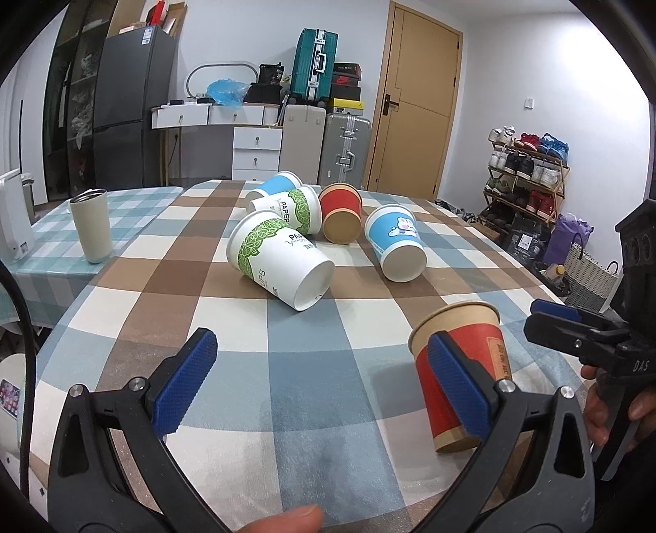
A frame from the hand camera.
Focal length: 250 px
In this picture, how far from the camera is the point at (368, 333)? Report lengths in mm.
~232 mm.
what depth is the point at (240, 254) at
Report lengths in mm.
~241 mm.
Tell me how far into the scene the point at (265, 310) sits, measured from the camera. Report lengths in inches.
~9 in.
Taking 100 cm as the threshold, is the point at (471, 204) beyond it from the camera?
Yes.
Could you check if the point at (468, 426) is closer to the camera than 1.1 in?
No.
